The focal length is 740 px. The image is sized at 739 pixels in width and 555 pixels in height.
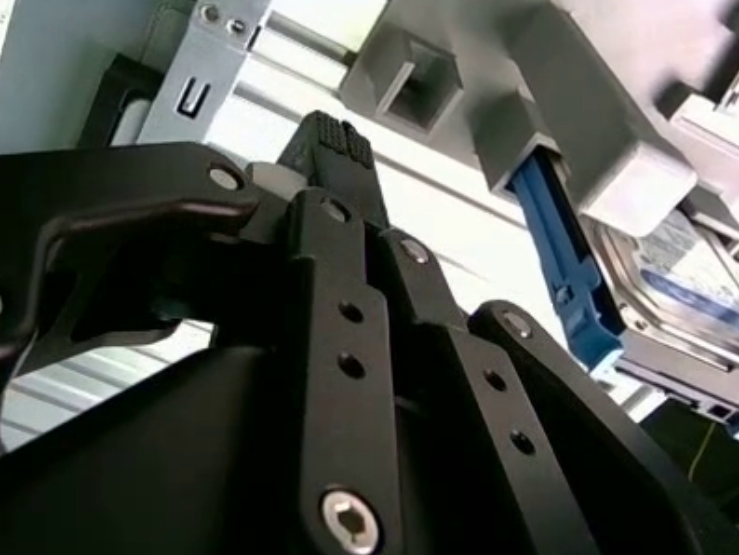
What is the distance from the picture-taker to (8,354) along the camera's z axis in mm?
67

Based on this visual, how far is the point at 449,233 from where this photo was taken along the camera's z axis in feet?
1.40

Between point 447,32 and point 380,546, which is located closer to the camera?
point 380,546

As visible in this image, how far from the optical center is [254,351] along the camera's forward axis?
0.09 m

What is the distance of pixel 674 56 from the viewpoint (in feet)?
1.17

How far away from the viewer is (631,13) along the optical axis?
1.123ft

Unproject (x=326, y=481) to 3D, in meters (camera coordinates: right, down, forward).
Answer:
(-0.004, 0.018, 0.069)

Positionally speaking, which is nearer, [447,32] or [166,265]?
[166,265]

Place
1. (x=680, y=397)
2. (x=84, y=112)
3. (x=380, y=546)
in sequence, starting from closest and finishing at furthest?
(x=380, y=546) → (x=84, y=112) → (x=680, y=397)

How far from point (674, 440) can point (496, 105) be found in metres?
1.55

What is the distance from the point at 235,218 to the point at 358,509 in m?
0.05

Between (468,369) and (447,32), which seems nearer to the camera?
(468,369)

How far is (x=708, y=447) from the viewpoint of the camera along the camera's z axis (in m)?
1.77

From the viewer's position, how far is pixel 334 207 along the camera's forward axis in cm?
12.6

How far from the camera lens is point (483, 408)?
9.1cm

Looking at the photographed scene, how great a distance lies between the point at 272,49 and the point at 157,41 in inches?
6.79

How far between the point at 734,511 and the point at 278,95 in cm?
191.3

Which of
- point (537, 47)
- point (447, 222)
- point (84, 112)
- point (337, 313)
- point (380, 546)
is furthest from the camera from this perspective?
point (447, 222)

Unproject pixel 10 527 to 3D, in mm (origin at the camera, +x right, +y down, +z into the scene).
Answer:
(-28, 20, 57)

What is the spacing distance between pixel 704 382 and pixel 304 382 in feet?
0.77

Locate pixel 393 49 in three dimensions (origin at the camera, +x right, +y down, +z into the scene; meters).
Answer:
(0.011, -0.105, 0.334)

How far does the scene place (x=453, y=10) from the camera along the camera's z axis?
1.108 feet
